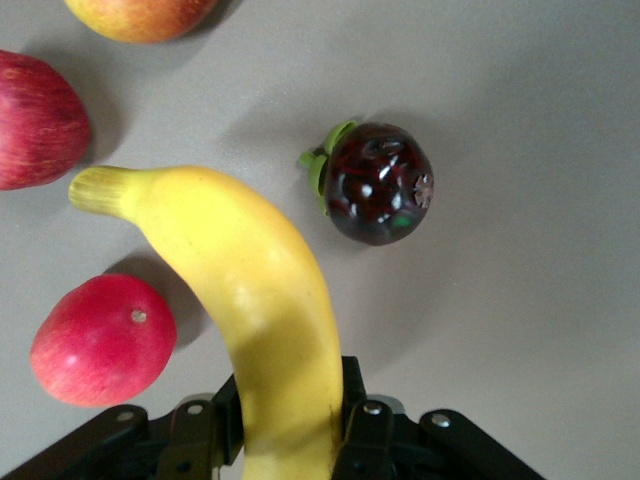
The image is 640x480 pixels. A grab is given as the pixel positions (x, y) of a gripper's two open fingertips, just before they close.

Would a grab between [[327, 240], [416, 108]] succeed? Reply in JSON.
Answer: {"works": true}

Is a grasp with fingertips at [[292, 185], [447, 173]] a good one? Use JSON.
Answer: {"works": true}

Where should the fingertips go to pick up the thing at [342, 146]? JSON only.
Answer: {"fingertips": [[295, 200], [446, 156]]}

